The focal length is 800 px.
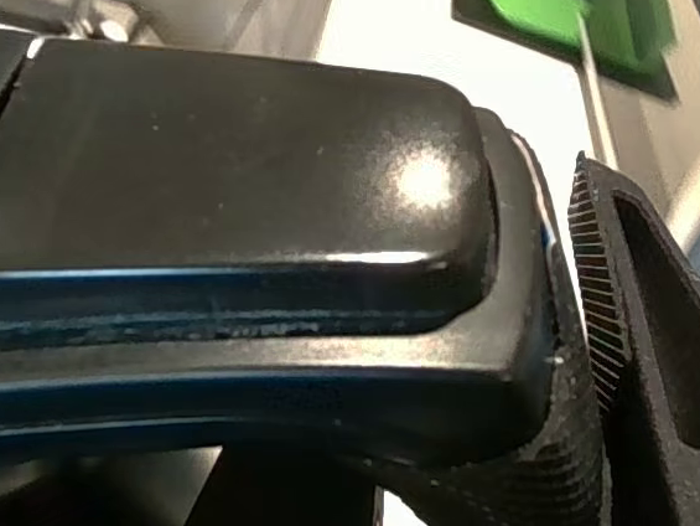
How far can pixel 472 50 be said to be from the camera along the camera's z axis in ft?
2.403

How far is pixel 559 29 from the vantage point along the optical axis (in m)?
0.777

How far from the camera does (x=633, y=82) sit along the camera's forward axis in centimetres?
60.5

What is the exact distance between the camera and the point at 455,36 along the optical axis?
742mm

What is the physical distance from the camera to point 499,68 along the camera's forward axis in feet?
2.381

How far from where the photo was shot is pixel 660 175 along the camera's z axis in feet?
1.708

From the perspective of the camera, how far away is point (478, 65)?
2.360 feet
